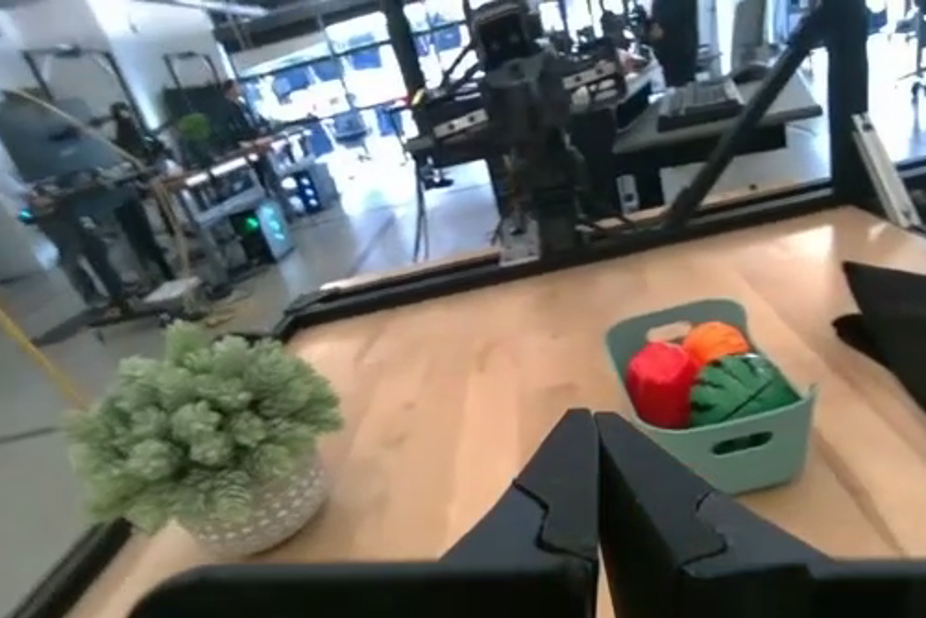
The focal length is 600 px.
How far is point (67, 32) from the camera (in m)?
4.098
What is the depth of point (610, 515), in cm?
8.7
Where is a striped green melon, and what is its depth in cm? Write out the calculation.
Location: (743, 389)
Edges: (693, 397), (780, 375)
Span in pixels = √((780 − 693)² + (397 − 375)²) = 90 px
Real span ≈ 5.4 cm
Distance = focal length × real span / span in pixels = 600 × 5.4 / 90 = 36.0 cm
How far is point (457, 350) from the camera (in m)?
0.623
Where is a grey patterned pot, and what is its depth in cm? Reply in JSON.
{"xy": [291, 500], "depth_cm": 38.6}
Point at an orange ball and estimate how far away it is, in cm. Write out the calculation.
Location: (714, 341)
Edges: (683, 348), (741, 334)
Span in pixels = √((741 − 683)² + (348 − 334)²) = 60 px
Real span ≈ 4.1 cm
Distance = focal length × real span / span in pixels = 600 × 4.1 / 60 = 41.0 cm
